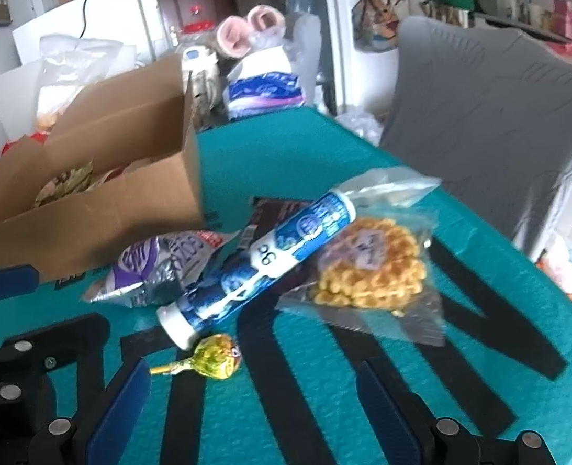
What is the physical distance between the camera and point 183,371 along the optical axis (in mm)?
183

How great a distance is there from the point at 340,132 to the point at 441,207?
213mm

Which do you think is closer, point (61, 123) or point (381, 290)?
point (381, 290)

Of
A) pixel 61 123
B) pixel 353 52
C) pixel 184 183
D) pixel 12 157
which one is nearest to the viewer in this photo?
pixel 184 183

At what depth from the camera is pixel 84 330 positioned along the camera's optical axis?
0.380ft

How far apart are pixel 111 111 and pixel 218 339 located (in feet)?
1.31

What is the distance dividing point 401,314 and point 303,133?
33.6 cm

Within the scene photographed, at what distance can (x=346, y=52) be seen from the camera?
182.0 centimetres

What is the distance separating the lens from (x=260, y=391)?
170mm

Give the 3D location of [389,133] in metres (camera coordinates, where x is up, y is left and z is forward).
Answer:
(0.206, -0.213, 0.619)

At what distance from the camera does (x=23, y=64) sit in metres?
0.72

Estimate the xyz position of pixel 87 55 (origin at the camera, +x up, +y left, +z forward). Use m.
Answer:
(0.373, 0.381, 0.488)

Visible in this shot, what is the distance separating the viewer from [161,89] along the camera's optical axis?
434 millimetres

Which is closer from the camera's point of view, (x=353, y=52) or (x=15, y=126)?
(x=15, y=126)

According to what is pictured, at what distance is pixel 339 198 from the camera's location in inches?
8.57

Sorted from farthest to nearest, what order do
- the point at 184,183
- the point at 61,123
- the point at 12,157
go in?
the point at 61,123 → the point at 12,157 → the point at 184,183

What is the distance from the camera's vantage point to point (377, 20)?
1638mm

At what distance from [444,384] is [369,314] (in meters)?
0.07

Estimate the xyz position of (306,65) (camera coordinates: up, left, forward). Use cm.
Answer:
(35.0, -5.0, 61.3)

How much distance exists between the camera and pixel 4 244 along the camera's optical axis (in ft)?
0.72

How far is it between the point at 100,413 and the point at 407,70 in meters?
0.68

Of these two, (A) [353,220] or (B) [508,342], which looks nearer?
(B) [508,342]

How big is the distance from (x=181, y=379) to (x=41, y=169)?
389 mm
